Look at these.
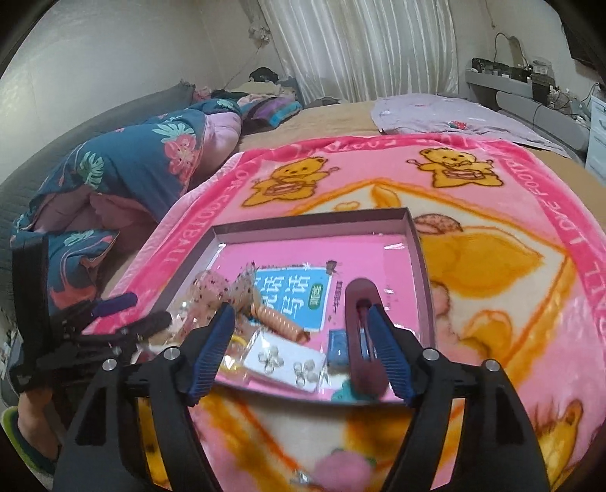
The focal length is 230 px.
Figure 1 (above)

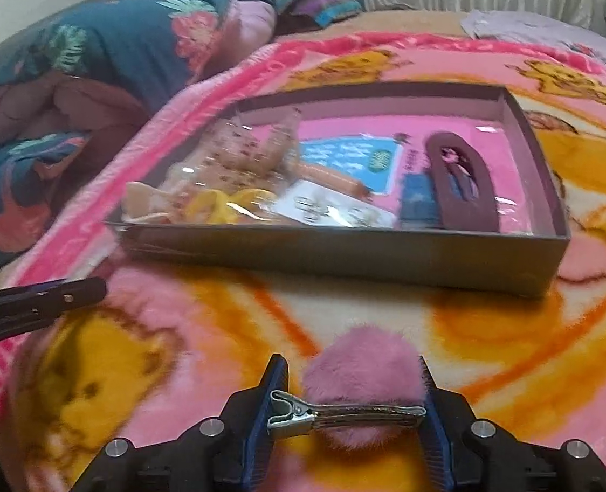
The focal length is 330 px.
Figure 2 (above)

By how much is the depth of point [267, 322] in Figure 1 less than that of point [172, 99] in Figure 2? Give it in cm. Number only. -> 29.4
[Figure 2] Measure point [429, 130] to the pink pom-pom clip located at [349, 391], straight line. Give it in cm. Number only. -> 25.8
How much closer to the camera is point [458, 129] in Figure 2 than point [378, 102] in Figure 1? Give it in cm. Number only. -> 89.6
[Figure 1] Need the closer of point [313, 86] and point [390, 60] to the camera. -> point [390, 60]
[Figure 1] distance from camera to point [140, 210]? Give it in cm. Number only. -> 51.1
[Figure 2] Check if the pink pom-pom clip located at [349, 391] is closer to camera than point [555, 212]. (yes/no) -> Yes.
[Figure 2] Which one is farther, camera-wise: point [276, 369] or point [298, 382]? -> point [298, 382]
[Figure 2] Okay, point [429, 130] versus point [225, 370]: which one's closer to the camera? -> point [225, 370]
